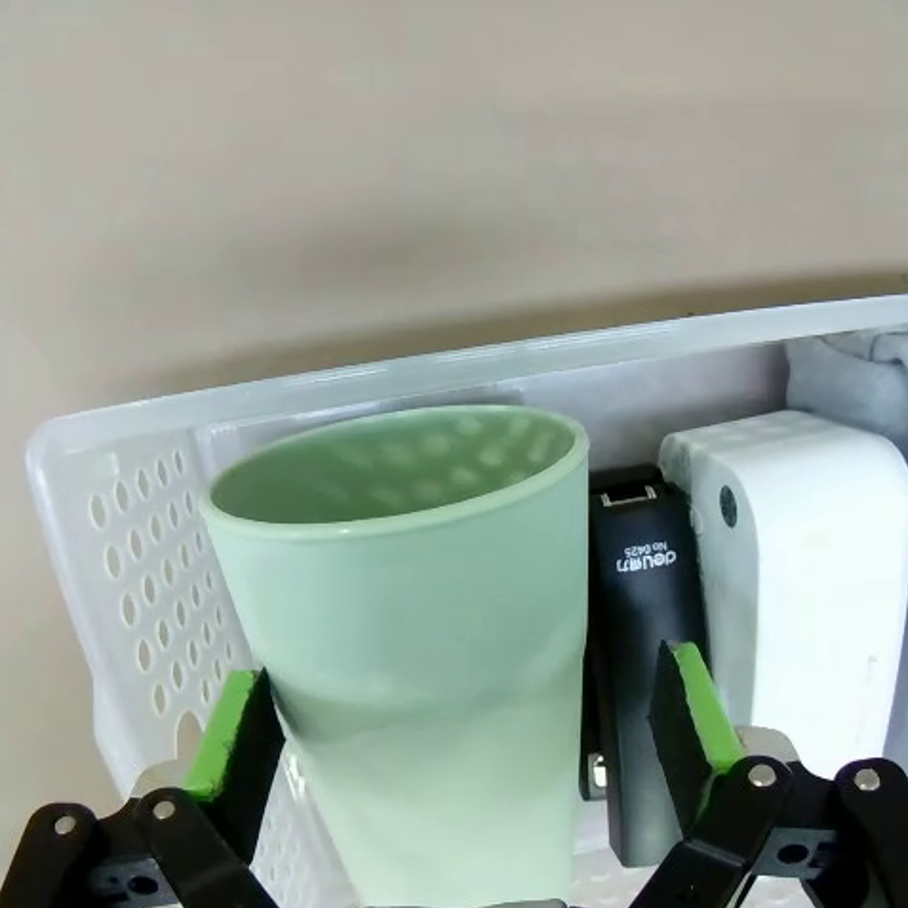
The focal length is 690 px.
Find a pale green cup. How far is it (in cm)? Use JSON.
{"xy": [402, 551], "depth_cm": 10.9}
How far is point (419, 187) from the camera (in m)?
0.19
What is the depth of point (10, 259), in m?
0.19
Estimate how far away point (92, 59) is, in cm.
17.9
